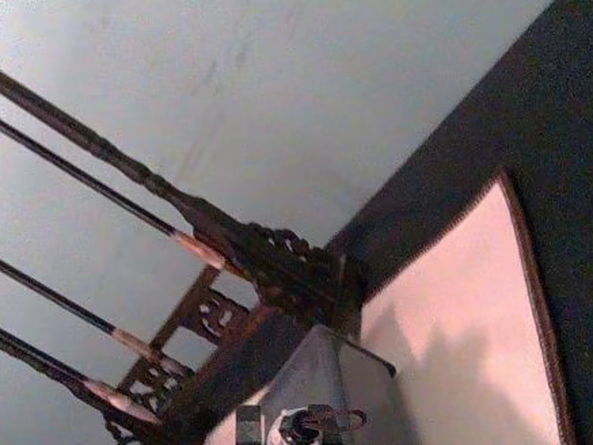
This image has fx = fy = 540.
### Along the viewing direction, how far away is the spot at column 63, row 95? No need to be exact.
49 centimetres.

### Compute the depth of the spot at column 426, row 140 in camera coordinates. No need to be exact.
45 centimetres.

### Distance, the spot at column 139, row 90 to the spot at column 98, row 312? No need to be exact.
32 centimetres.

### Can you tell how far the spot at column 396, row 231 is from the camera? No need to be exact.
40 centimetres.

### How much deeper does the spot at column 441, row 10 sit in the image than the spot at column 563, row 251? No need to be exact.
17 centimetres.

### How far does the camera sit from the spot at column 139, row 90? No need to be exact.
48 centimetres.

